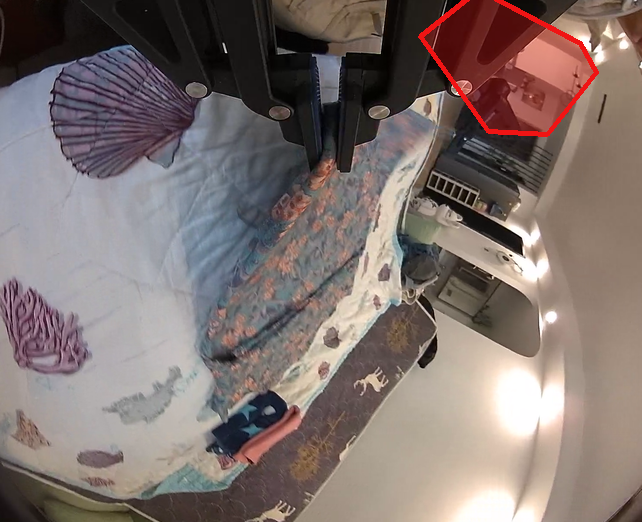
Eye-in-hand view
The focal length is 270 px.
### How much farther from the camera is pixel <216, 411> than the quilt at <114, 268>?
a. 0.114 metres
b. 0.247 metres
b.

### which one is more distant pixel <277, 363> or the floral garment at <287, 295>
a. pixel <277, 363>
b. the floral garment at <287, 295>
a.

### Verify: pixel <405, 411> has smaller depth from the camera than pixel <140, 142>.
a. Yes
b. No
b.

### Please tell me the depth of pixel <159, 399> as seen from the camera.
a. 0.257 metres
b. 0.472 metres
a.

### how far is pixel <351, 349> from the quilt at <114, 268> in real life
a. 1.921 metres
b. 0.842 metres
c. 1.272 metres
c.

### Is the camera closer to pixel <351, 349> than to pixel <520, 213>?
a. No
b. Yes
b.

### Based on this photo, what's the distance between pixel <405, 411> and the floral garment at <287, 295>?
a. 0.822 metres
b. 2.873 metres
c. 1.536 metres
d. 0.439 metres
c.

